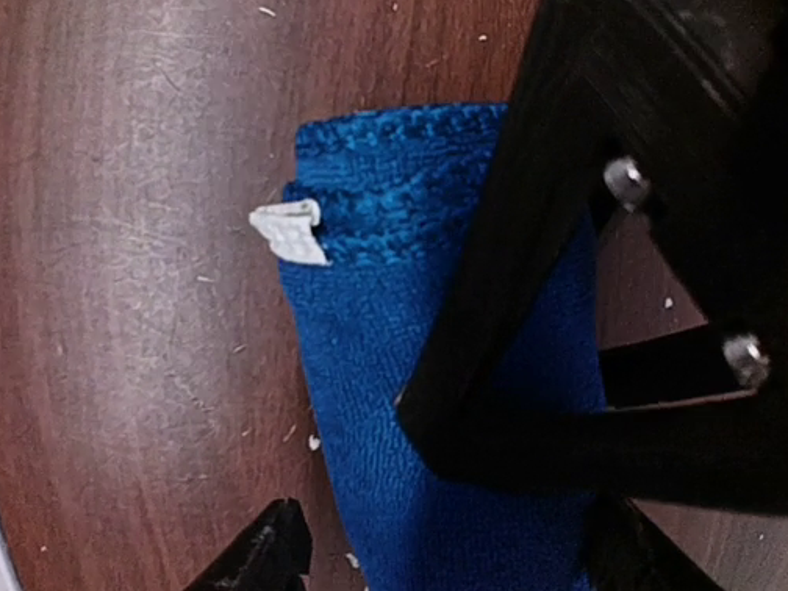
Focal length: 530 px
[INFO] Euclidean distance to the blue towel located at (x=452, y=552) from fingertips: 0.8 cm
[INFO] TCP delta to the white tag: left: 2.6 cm / up: 5.7 cm / forward: 1.3 cm
